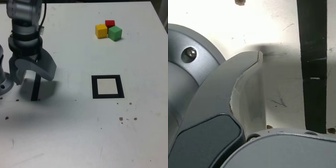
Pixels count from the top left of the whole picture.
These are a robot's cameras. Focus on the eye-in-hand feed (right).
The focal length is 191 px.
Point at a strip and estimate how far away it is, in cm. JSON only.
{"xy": [313, 51], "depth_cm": 14.7}
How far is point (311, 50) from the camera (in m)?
0.147
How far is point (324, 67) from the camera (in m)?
0.153
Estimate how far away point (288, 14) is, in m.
0.136
